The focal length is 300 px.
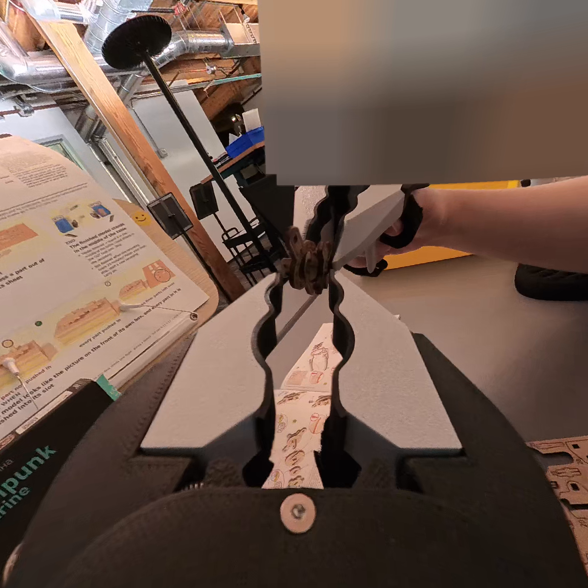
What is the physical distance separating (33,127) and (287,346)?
437.8 centimetres

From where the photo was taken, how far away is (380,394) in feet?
0.241

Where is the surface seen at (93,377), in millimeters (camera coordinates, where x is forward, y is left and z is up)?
(366, 235, -99)

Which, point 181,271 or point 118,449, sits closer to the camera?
point 118,449

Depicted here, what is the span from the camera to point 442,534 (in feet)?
0.149

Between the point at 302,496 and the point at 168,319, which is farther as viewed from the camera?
the point at 168,319

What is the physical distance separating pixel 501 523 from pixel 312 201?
0.162m

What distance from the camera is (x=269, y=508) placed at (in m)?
0.050

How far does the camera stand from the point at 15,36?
2.743m

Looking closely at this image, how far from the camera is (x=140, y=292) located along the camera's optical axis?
439mm

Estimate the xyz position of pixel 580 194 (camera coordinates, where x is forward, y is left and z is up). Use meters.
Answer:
(0.250, -0.244, 0.085)

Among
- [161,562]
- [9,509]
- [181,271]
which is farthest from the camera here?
[181,271]

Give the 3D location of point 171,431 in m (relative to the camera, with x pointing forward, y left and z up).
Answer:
(0.068, 0.027, -0.030)

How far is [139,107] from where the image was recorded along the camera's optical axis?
488.1 cm

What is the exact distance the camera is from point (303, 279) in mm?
145

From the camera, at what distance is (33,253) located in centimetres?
39.1

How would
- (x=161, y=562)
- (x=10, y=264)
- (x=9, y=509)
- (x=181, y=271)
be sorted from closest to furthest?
1. (x=161, y=562)
2. (x=9, y=509)
3. (x=10, y=264)
4. (x=181, y=271)

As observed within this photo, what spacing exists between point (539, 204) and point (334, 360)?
288 millimetres

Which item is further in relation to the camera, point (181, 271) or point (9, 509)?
point (181, 271)

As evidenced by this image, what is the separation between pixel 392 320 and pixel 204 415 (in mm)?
63

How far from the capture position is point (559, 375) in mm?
253

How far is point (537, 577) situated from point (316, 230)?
14.8 cm

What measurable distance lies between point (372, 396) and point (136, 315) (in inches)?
16.51
